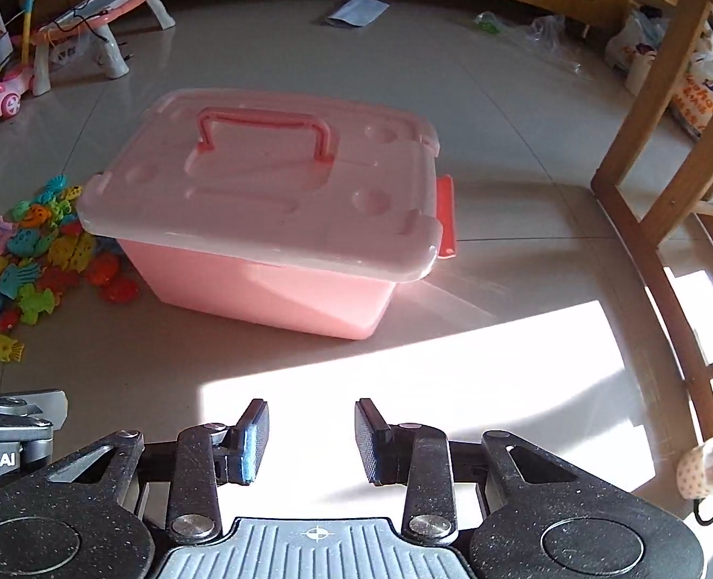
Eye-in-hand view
### What's the depth of the floor at column 467, row 114 in this frame? [centimetres] Digits only.
66.7

### What's the depth of the lidded pink box at column 273, row 216 in this frame? [centimetres] Digits only.
26.2

### What's the depth of the spot at pixel column 103, row 91 in this frame? [centimetres] Digits only.
63.5

### What's the depth of the spot at pixel column 203, row 135 in this frame? [centimetres] Digits only.
28.7

### What's the depth of the spot at pixel column 608, row 231 in this frame? [centimetres] Digits only.
54.9

### What's the depth of the spot at pixel column 462, row 417 in this frame? [centimetres] Digits only.
36.7

### What distance is the spot at pixel column 569, row 500 from the camera at? [centimetres] Digits only.
5.9

### Please verify whether the lens is less than 90 centimeters from the spot at pixel column 471, row 325.
yes

